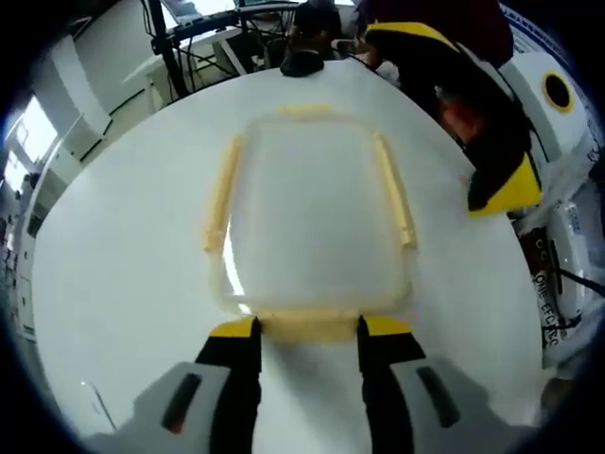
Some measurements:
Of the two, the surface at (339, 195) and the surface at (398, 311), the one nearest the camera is the surface at (398, 311).
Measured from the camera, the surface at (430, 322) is 11.6 centimetres away.
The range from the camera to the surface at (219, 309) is 12.5 centimetres.
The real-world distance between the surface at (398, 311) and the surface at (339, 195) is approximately 10.2 centimetres.
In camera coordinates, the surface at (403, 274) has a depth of 13.3 centimetres.
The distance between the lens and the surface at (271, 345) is 11.5 centimetres.
